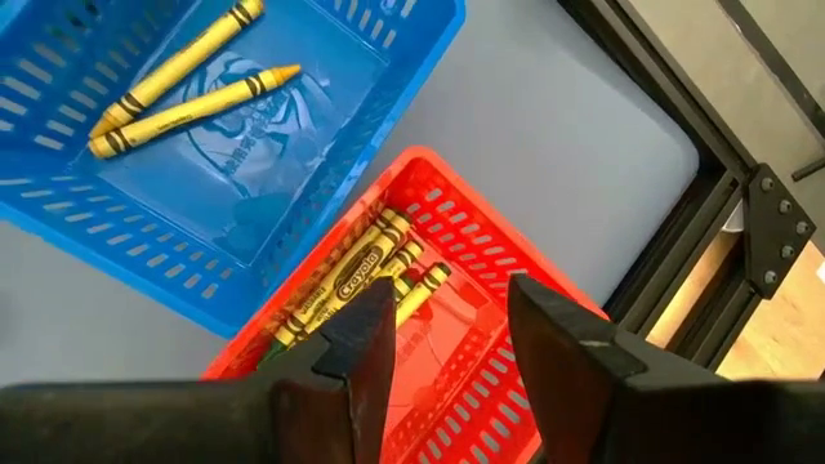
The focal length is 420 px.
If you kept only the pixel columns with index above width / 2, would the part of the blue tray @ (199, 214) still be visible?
No.
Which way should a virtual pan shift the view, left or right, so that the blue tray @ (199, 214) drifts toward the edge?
Right.
